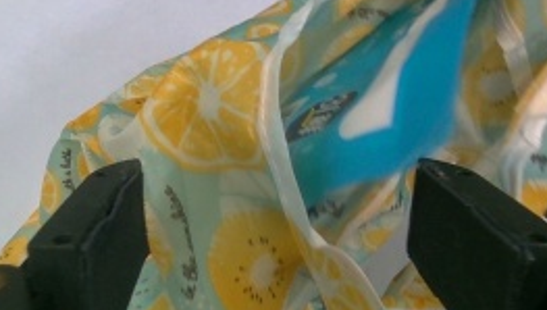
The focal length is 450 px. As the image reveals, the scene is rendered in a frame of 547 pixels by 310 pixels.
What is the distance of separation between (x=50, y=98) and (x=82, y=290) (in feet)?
1.043

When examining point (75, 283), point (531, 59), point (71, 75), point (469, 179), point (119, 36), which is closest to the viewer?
point (75, 283)

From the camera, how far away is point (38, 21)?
14.47 inches

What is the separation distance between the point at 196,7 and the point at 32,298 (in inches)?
16.16

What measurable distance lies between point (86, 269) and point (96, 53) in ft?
1.141

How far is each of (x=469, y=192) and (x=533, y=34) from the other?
10.9cm

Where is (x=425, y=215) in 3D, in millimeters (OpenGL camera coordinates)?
(30, -12, -92)

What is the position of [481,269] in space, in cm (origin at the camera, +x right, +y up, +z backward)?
(3.3, -1.9, -7.6)

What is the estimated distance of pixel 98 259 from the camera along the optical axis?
0.228 ft

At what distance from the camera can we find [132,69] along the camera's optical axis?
378 millimetres

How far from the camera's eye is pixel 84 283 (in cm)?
6.5

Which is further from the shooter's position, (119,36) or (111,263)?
(119,36)

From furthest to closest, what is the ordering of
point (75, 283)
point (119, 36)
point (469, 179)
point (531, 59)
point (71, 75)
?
point (119, 36)
point (71, 75)
point (531, 59)
point (469, 179)
point (75, 283)

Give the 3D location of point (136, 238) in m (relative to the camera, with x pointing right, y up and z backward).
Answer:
(-0.028, -0.017, -0.089)

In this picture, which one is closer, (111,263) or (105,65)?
(111,263)

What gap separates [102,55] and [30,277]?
1.135ft

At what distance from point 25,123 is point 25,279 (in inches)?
11.95

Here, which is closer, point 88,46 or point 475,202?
point 475,202

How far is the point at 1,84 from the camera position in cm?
33.1

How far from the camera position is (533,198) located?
153mm

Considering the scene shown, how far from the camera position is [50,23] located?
14.62 inches

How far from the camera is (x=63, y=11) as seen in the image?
0.381 metres

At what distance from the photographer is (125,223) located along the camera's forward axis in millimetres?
83
